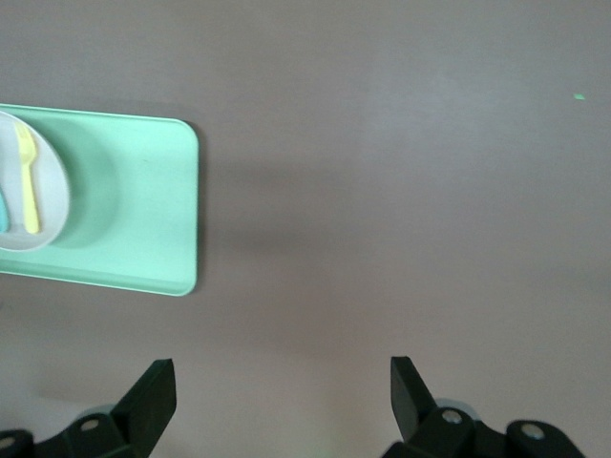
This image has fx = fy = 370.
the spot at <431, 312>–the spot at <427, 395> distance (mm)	450
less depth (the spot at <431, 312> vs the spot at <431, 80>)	spot at <431, 80>
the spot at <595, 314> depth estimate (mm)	510
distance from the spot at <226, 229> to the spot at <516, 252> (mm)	409
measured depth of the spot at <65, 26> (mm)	499
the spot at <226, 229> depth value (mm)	545
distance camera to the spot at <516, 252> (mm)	502
